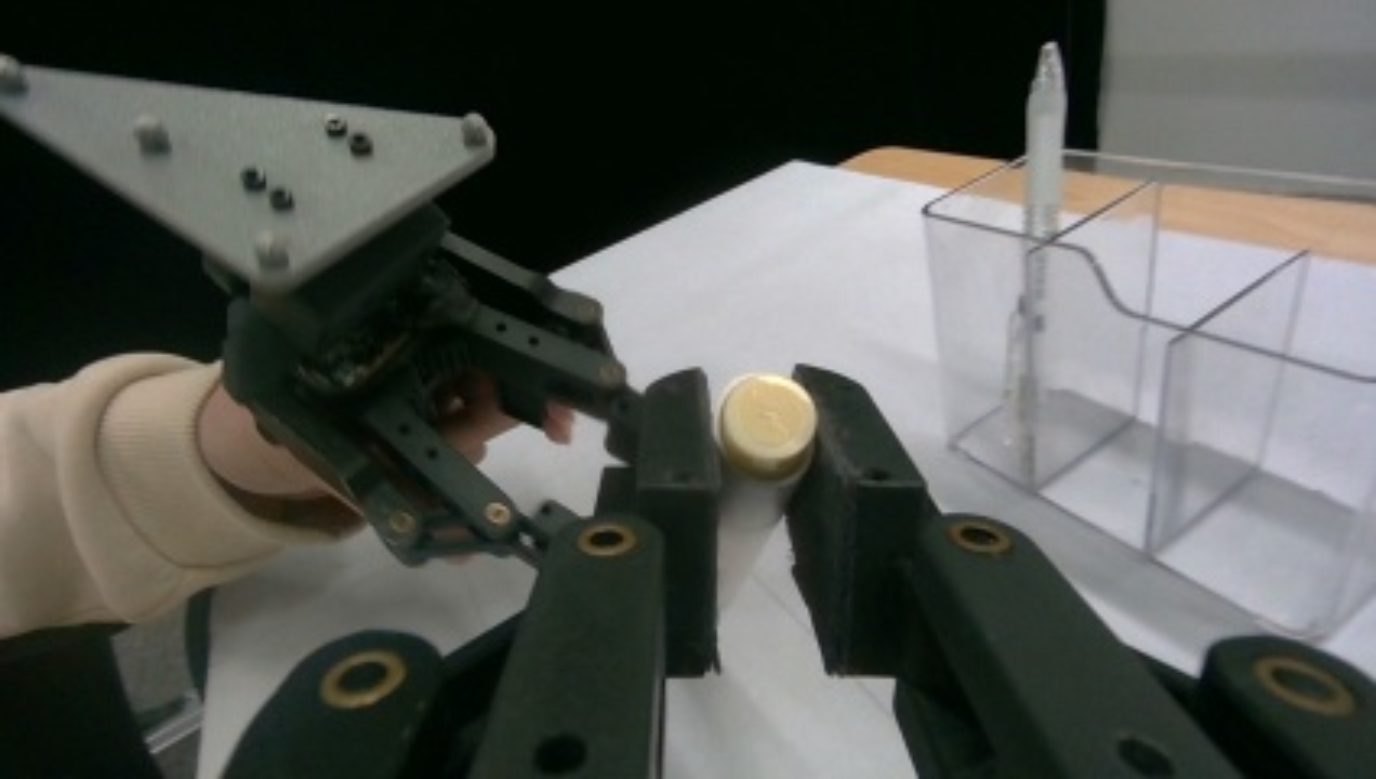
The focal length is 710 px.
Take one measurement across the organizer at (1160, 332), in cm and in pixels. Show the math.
Real size ≈ 12.2 cm
Opposite edges: (1150, 160), (1150, 556)
Size in the image = 556 − 160 = 396 px
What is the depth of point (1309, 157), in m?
1.401
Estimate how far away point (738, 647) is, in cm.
23.2
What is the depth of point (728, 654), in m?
0.232
